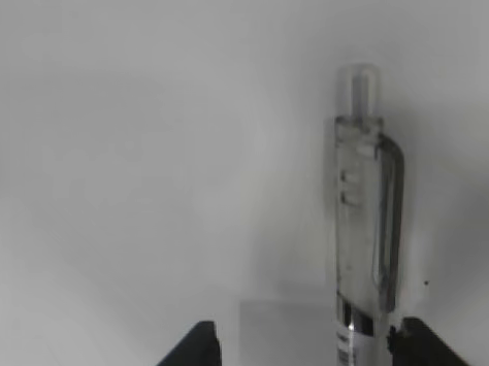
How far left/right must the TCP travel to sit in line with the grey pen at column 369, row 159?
right 0.015 meters
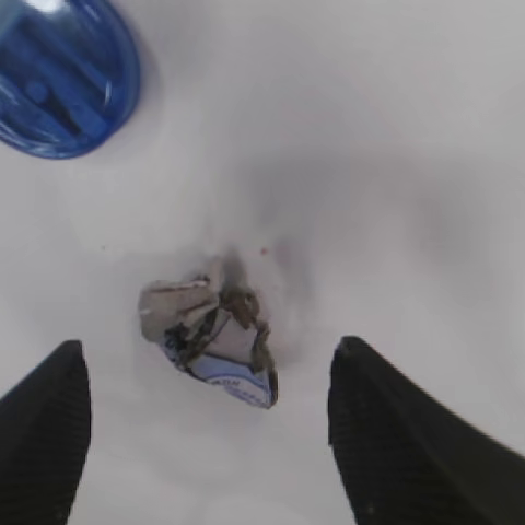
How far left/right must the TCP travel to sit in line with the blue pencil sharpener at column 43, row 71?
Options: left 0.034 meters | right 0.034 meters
left 0.034 meters
